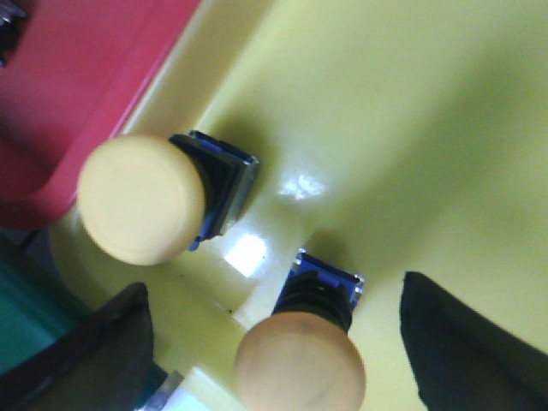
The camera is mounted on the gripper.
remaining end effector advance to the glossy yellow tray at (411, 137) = 79 millimetres.
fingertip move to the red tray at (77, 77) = 97 millimetres left, 52 millimetres up and 112 millimetres forward.
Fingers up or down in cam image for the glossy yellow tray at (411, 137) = Up.
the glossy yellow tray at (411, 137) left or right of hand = Right.
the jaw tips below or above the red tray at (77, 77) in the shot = Below.
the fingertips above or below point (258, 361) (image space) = Above.
